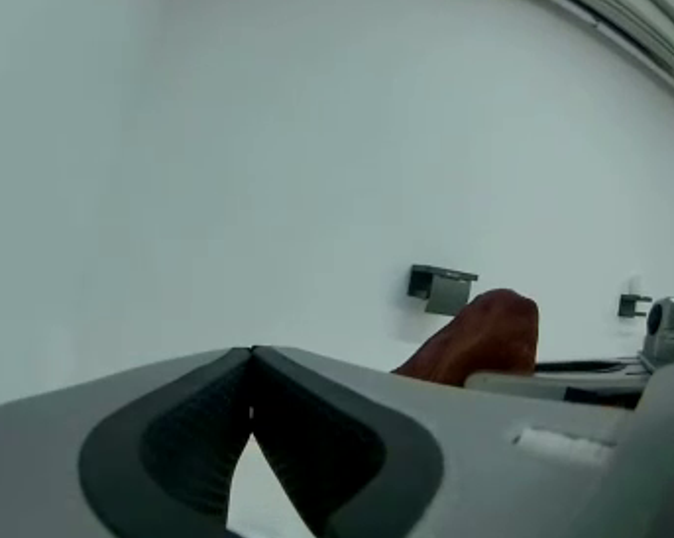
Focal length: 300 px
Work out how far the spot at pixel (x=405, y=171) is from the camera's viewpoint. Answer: Approximately 0.958 meters
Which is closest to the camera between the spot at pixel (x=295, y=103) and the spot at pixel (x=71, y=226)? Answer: The spot at pixel (x=71, y=226)
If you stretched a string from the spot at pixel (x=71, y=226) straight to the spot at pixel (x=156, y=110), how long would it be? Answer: Approximately 0.482 meters
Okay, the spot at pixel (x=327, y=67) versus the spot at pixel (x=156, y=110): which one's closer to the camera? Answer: The spot at pixel (x=156, y=110)
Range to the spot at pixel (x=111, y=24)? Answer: Approximately 0.499 meters
